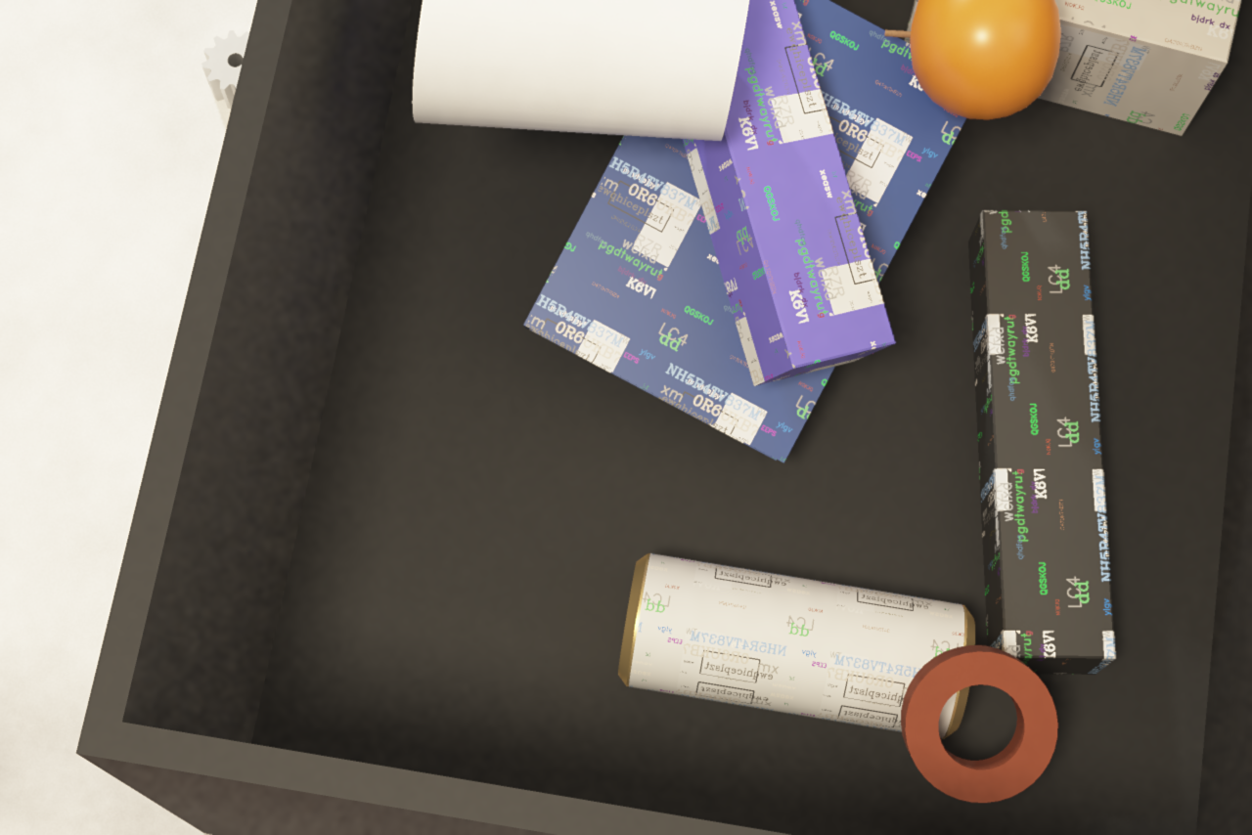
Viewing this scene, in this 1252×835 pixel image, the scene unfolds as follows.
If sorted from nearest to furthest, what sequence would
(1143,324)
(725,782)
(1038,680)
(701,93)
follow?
1. (701,93)
2. (1038,680)
3. (725,782)
4. (1143,324)

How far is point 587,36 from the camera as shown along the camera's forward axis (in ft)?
2.408

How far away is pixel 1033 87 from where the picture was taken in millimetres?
813

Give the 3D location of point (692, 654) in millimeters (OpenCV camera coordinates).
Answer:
(25, 91, 820)

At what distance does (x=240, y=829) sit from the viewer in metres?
0.803

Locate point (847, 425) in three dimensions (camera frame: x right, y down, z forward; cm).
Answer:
(9.3, 0.3, 89.9)

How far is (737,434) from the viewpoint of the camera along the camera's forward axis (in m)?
0.855

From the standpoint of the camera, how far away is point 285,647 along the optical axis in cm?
86.8

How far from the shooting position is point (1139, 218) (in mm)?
929

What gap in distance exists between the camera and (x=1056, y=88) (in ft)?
3.055

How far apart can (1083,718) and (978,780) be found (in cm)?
8.7

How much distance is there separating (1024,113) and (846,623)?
26.1cm

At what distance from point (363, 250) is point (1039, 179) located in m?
0.295

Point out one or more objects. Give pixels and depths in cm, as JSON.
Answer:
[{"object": "can", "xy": [784, 641], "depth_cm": 81.8}]

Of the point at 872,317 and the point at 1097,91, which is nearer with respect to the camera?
the point at 872,317

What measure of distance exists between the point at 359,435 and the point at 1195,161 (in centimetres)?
38.2

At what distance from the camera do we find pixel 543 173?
0.931 metres

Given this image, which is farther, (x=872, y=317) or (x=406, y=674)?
(x=406, y=674)
